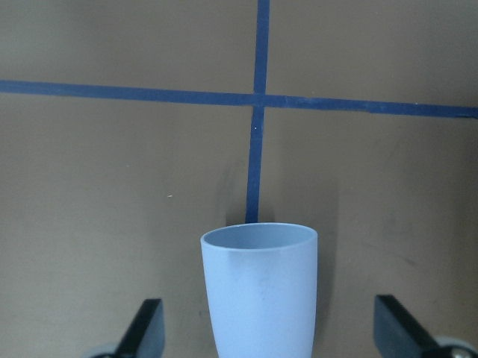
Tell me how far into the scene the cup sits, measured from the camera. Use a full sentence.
The cup is at a depth of 203 millimetres.
